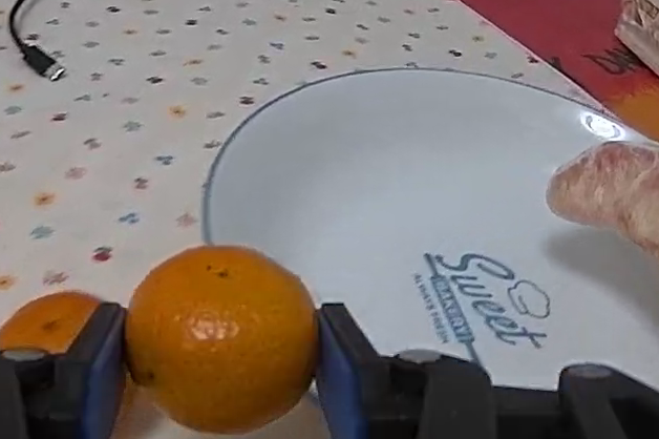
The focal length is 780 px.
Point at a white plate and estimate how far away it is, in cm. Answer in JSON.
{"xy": [394, 189], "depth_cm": 30.0}
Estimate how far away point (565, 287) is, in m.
0.267
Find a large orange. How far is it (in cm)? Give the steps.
Position in the image: (219, 336)
Edge pixels: (126, 339), (316, 339)
Apparent size = 316 - 126 = 190 px
Real size: about 3.4 cm
Depth = focal length * real size / apparent size = 780 * 3.4 / 190 = 14.0 cm
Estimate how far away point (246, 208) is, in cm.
25.3
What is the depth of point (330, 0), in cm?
48.1
